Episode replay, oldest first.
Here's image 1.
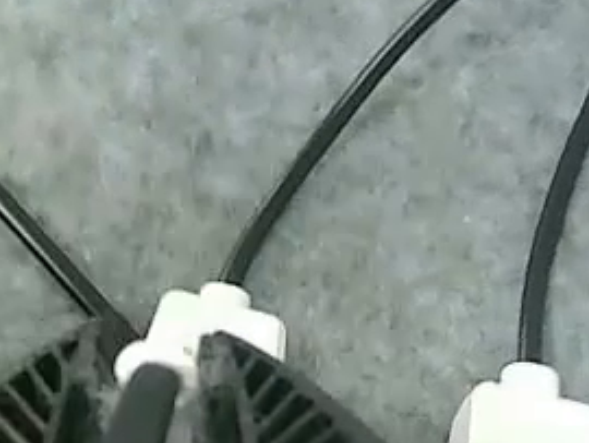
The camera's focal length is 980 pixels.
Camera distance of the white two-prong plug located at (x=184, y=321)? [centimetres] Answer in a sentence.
In this image, the depth of the white two-prong plug located at (x=184, y=321) is roughly 19.2 cm.

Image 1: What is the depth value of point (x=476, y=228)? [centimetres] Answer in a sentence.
In camera coordinates, point (x=476, y=228) has a depth of 24.2 cm.

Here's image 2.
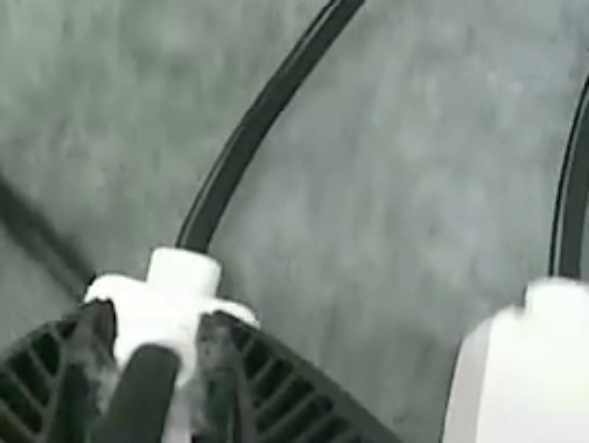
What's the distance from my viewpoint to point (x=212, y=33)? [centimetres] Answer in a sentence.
The picture puts point (x=212, y=33) at a depth of 18.1 cm.

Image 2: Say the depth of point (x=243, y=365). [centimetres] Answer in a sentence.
The distance between the lens and point (x=243, y=365) is 11.9 cm.

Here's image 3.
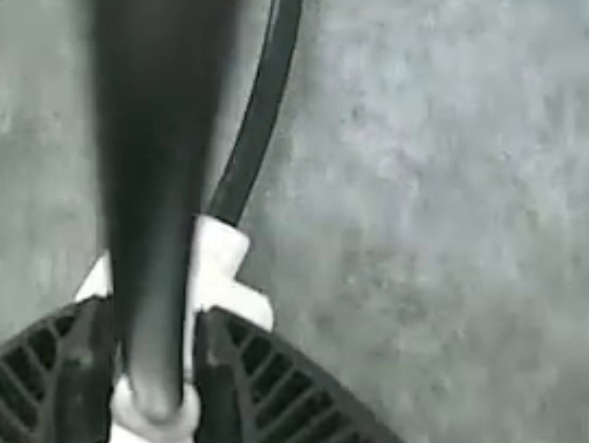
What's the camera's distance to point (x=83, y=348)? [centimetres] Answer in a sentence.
In this image, the depth of point (x=83, y=348) is roughly 11.7 cm.

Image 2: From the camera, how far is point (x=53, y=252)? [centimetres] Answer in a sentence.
Measured from the camera, point (x=53, y=252) is 16.9 cm away.

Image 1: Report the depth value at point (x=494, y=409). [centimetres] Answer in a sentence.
Point (x=494, y=409) sits 20.4 cm from the camera.

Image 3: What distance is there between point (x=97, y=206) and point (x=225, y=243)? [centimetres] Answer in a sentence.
Point (x=97, y=206) and point (x=225, y=243) are 2.3 cm apart.

